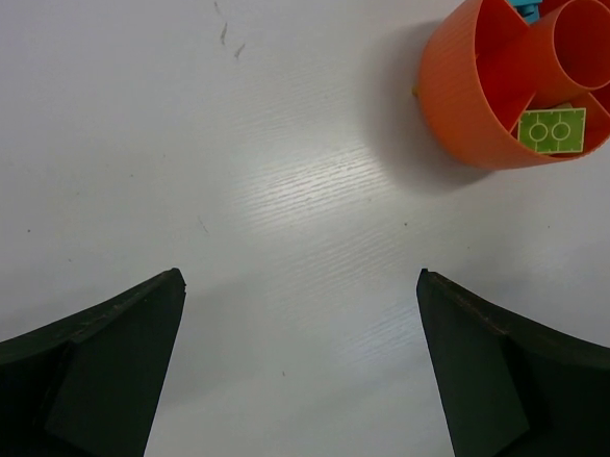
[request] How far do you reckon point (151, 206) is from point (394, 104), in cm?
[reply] Approximately 22 cm.
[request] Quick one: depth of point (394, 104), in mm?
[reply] Approximately 357 mm.
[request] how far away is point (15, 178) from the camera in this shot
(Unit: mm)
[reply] Approximately 283 mm.
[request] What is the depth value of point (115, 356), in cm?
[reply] Approximately 10 cm.
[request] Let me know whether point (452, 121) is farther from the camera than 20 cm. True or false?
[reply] True.
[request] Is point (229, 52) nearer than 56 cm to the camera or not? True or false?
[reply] True.
